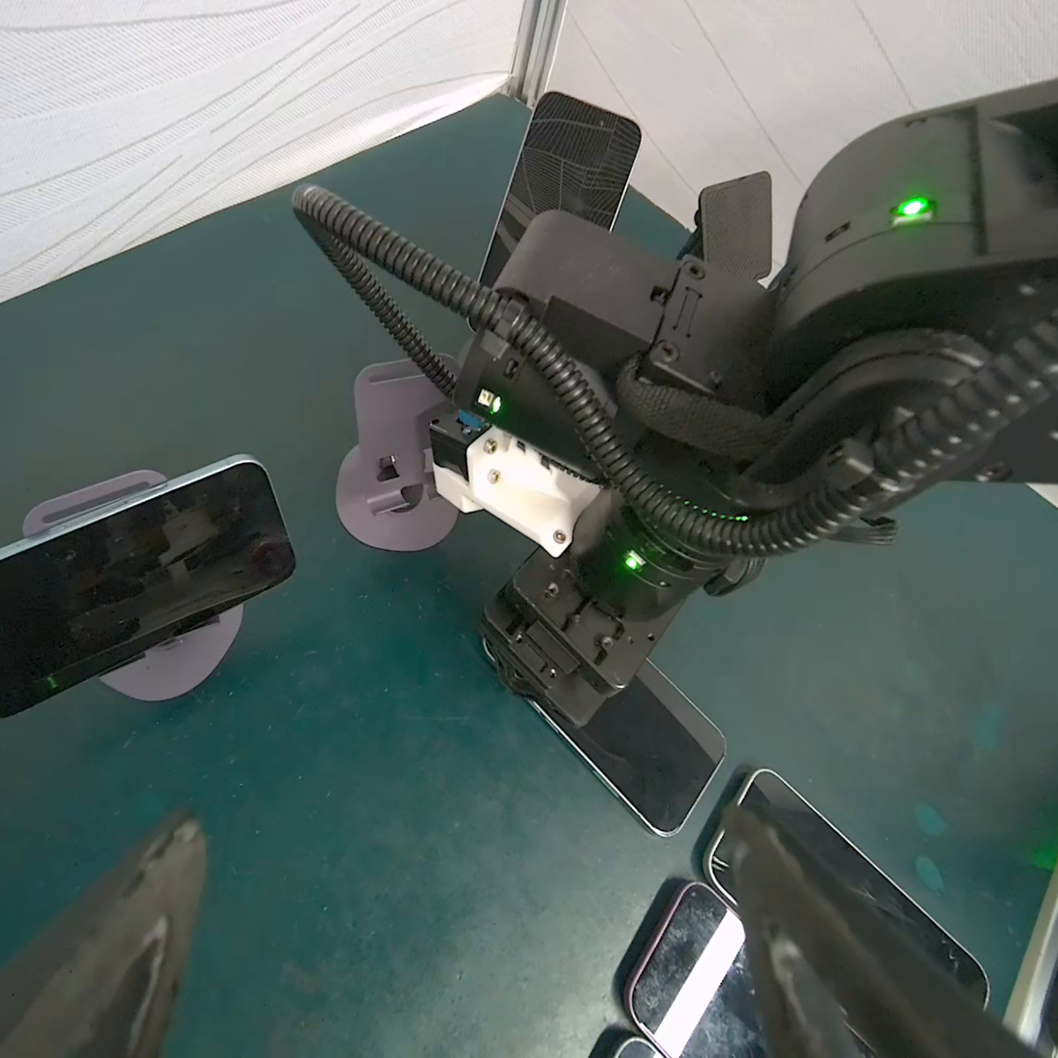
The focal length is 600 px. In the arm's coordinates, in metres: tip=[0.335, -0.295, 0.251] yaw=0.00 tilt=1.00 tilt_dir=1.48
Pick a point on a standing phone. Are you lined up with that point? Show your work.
Standing phone: at (96, 587)
Where the gripper would land if lowered straight down: (390, 872)
Offset right in the picture ≈ -0.137 m
Offset up in the picture ≈ 0.102 m
Picture right, in the arm's axes = (cos(yaw), sin(yaw)) = (cos(0.00), sin(0.00)) = (1.000, 0.000)
Picture up, in the arm's axes = (-sin(yaw), cos(yaw)) = (0.000, 1.000)
Move = offset right × picture right + offset up × picture up = -0.137 × (1.000, 0.000) + 0.102 × (0.000, 1.000) = (-0.137, 0.102) m
Goal = tip + move = (0.335, -0.295) + (-0.137, 0.102) = (0.198, -0.193) m
Length of the move = √((-0.137)² + 0.102²) = 0.171 m
Lined up (within 0.02 m)? 0.171 ≥ 0.02, so no
